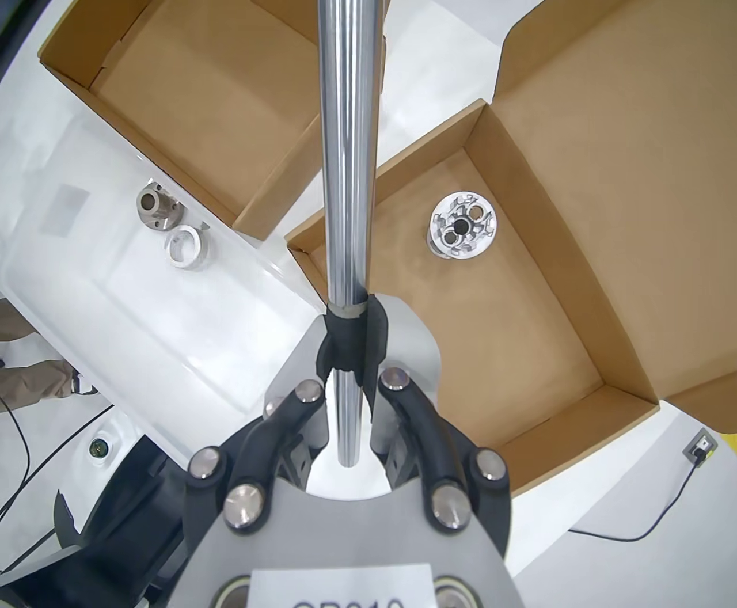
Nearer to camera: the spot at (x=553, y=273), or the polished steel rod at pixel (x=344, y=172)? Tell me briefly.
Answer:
The polished steel rod at pixel (x=344, y=172) is nearer.
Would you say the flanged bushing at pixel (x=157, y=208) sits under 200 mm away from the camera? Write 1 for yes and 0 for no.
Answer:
0
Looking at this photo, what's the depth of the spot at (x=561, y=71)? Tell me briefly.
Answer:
I'd estimate 189 mm.
